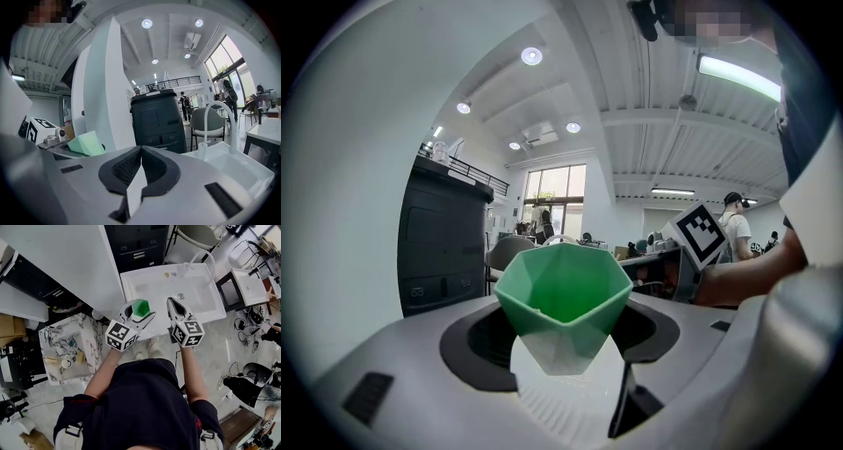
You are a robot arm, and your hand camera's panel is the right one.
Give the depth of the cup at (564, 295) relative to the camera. It's about 11.4 centimeters away.
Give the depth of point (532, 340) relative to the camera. It's about 7.5 centimeters away.
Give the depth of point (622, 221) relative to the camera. It's about 449.0 centimeters away.
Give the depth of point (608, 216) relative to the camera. It's about 467.4 centimeters away.
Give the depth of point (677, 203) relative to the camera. It's about 381.5 centimeters away.
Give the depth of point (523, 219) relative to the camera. It's about 614.4 centimeters away.
